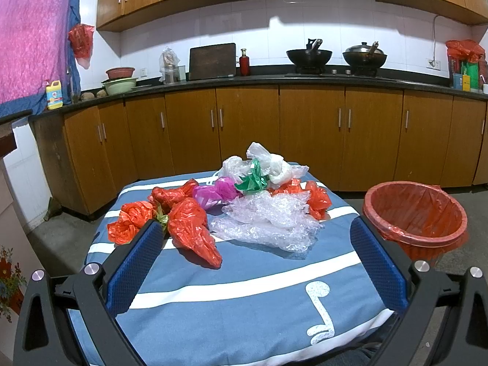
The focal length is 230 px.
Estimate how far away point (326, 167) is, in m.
1.349
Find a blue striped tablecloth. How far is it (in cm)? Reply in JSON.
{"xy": [242, 305], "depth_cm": 25.0}
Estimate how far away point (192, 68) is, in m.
1.786
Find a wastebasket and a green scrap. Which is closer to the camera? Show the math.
Wastebasket: pixel (417, 220), depth: about 52.6 cm
Green scrap: pixel (253, 180), depth: about 41.7 cm
Comparison: 41.7 < 52.6
Closer to the camera: green scrap
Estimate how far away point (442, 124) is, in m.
1.093
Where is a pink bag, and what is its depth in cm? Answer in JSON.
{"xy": [213, 193], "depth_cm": 44.9}
